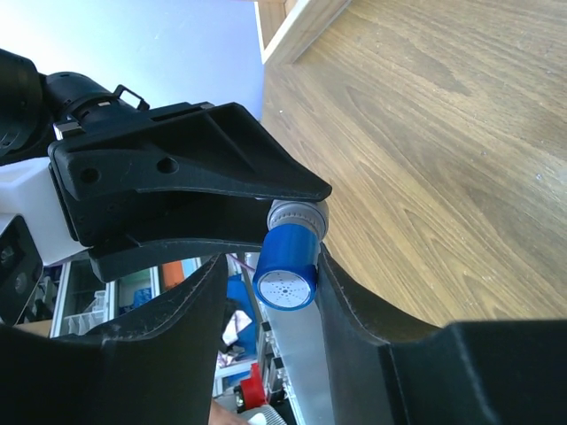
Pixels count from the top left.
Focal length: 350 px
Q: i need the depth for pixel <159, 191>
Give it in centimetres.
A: 19.8 cm
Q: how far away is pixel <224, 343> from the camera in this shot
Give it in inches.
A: 81.5 in
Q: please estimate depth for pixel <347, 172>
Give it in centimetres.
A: 46.6 cm
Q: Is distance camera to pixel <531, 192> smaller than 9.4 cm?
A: no
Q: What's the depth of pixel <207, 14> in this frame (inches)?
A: 27.6 in
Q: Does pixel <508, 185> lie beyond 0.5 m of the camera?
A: no
